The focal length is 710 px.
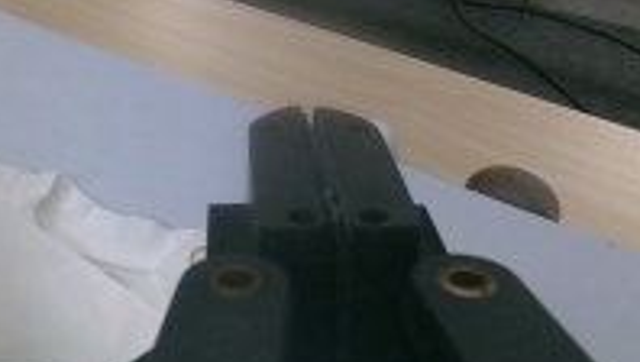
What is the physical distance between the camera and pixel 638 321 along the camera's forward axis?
32.8 centimetres

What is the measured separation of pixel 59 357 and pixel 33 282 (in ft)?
0.124

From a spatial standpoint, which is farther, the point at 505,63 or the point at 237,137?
the point at 505,63

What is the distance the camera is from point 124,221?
1.096 ft

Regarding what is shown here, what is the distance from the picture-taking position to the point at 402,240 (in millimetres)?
87

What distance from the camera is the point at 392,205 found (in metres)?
0.091

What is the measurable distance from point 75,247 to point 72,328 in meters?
0.045

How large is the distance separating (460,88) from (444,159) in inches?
2.37

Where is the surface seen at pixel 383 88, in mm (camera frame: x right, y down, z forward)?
(38, -58, 440)

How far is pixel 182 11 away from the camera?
18.72 inches

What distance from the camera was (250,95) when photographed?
0.430m

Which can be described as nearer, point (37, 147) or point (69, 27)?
point (37, 147)

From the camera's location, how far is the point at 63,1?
1.561 ft

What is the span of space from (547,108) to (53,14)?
13.05 inches

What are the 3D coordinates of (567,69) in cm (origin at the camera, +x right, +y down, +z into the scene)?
(47.8, -22.1, 141.4)

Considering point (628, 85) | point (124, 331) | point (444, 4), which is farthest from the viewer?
point (444, 4)

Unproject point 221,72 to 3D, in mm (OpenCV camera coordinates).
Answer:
(-63, -69, 440)

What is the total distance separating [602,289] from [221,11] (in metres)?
0.292

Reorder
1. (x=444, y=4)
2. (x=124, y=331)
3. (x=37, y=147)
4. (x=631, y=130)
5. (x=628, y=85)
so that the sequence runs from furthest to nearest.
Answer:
1. (x=444, y=4)
2. (x=628, y=85)
3. (x=631, y=130)
4. (x=37, y=147)
5. (x=124, y=331)

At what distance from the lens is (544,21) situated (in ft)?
4.902

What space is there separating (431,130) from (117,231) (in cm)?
19.1

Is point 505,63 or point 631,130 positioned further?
point 505,63

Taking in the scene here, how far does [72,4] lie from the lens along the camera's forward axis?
0.475 m
